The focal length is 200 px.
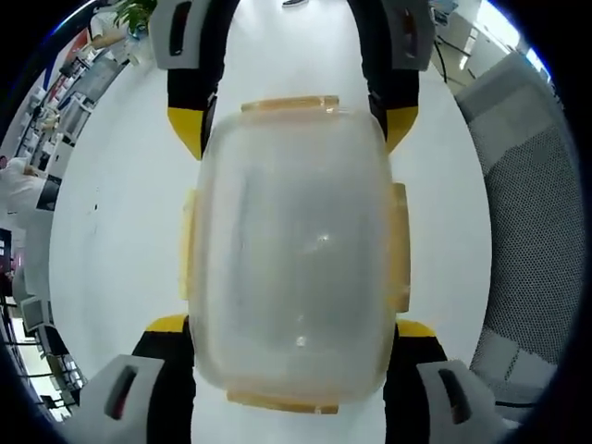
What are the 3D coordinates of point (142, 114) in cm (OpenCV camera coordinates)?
(-29.2, -22.3, 24.6)

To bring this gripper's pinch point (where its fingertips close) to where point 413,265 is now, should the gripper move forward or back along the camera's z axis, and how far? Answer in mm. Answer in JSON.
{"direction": "forward", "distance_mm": 21}

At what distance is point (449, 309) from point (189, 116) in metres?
0.25

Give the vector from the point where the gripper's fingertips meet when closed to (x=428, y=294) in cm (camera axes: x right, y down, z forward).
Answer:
(12.4, 0.8, 1.4)

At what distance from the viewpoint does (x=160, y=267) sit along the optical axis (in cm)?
17.8

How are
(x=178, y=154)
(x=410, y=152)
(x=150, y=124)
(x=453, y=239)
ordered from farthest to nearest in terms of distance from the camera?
(x=150, y=124)
(x=178, y=154)
(x=410, y=152)
(x=453, y=239)

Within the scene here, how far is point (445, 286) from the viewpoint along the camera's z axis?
5.37 inches

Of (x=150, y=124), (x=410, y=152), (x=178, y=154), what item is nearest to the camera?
(x=410, y=152)

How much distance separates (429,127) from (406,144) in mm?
53

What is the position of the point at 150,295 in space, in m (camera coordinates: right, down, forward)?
(-0.167, 0.078, 0.175)

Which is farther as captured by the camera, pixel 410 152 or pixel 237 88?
pixel 237 88

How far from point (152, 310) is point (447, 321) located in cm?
31.7

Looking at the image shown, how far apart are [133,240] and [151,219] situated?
4.4cm

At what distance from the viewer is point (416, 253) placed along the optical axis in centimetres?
14.7

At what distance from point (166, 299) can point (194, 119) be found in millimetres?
183

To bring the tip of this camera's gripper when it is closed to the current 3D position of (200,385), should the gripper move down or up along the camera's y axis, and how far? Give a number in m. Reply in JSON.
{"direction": "down", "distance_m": 0.126}

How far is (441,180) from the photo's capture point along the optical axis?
0.504ft

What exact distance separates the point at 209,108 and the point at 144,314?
0.24 metres

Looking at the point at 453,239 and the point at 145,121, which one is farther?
the point at 145,121

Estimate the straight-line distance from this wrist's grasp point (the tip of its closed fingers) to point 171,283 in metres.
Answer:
0.14

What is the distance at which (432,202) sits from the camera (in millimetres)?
152

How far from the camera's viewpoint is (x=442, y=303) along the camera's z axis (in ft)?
0.44

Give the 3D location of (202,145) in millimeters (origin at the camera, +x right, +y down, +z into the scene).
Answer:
(-53, -48, 97)

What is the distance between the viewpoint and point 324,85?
191 mm

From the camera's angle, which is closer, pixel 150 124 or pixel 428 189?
pixel 428 189

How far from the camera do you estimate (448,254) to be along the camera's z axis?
141 millimetres

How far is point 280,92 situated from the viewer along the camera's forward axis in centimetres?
19.7
